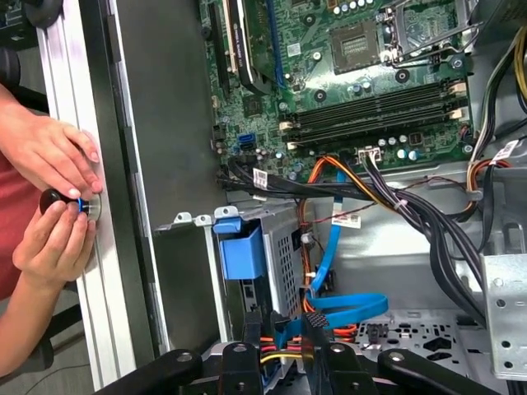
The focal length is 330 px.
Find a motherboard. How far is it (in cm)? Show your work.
Position in the image: (347, 80)
Edges: (211, 90), (467, 90)
Size in the image = 467 − 211 = 256 px
Physical size ≈ 25.0 cm
Distance = focal length × physical size / size in the image = 330 × 25.0 / 256 = 32.2 cm
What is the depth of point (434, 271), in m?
0.210
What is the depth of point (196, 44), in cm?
35.3
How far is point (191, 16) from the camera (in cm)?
34.8
